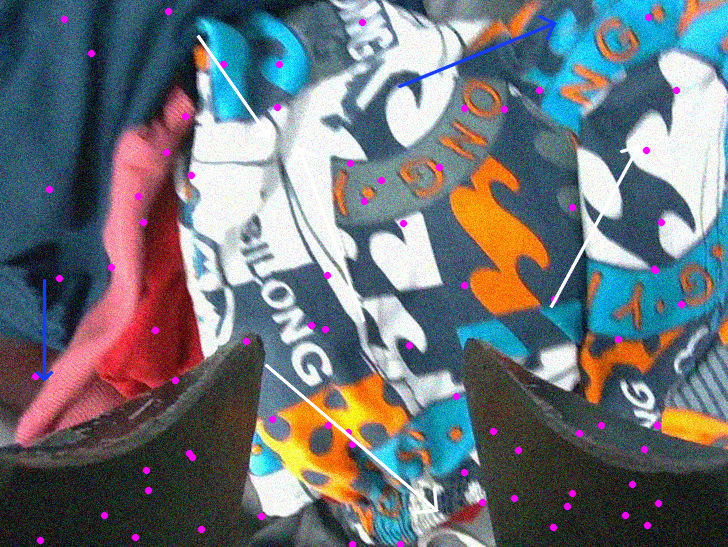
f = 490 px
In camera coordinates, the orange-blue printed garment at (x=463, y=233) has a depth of 22.2 centimetres.
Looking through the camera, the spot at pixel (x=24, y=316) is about 23.2 centimetres away.
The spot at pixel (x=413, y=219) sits 22.4 centimetres from the camera.
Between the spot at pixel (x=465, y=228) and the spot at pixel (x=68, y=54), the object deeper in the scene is the spot at pixel (x=465, y=228).
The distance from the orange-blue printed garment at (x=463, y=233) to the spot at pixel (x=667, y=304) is 9.5 centimetres.
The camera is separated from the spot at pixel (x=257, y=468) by 21.9 centimetres.
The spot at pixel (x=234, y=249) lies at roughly 19.5 centimetres from the camera.
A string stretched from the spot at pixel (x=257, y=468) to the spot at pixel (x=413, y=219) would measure 13.3 centimetres.
